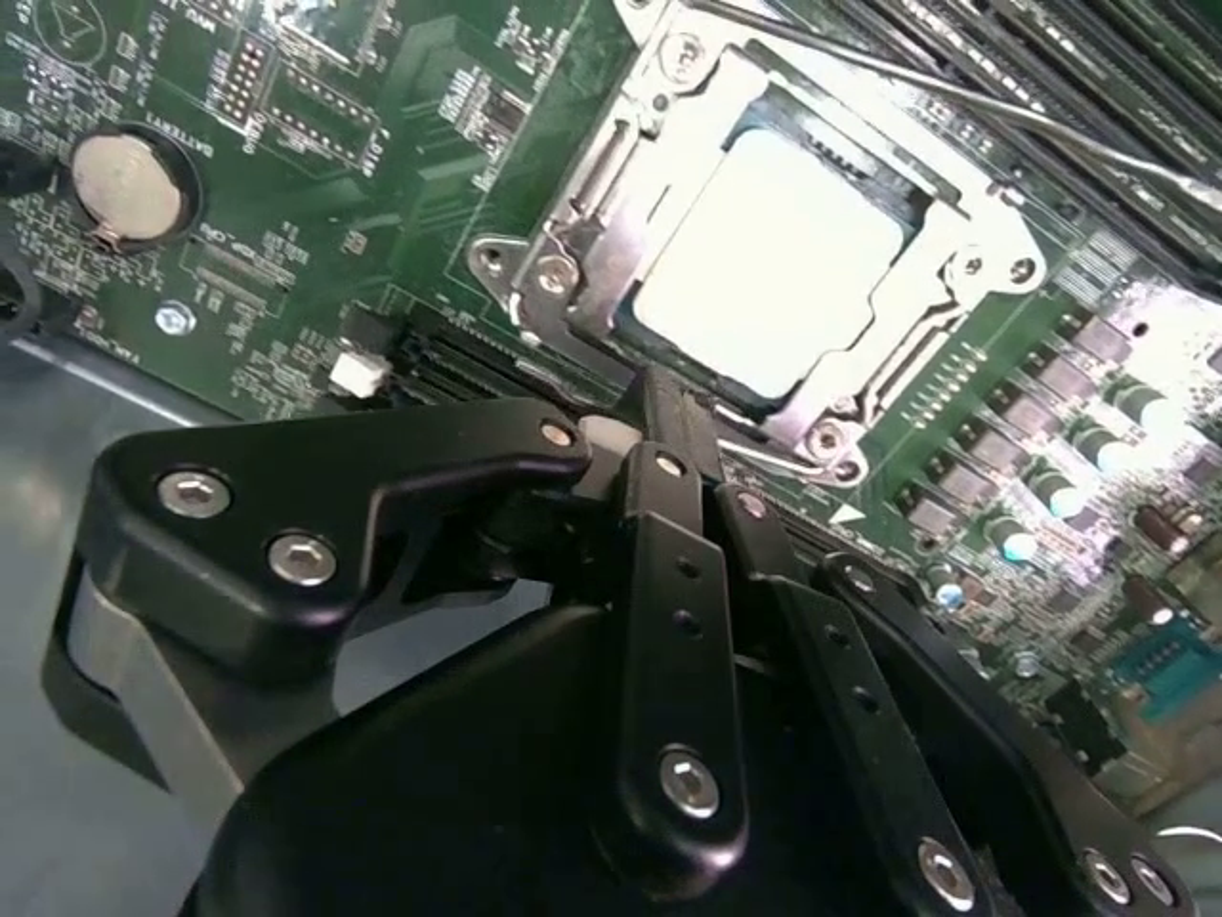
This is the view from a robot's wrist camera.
Cutting the photo along a vertical line between the metal-framed socket and the cpu, which half, right or left, would the cpu end up in? Right.
With the least rotation, the arm should get the green motherboard located at (x=342, y=191) off the edge of the image. Should the camera yaw right or left? Right.
If the green motherboard located at (x=342, y=191) must end up exactly halfway across the photo, which way does it travel, right or left? Right.
Putting the metal-framed socket into the spot the cpu currently occupies means moving it which way in the image, right or left? Right.
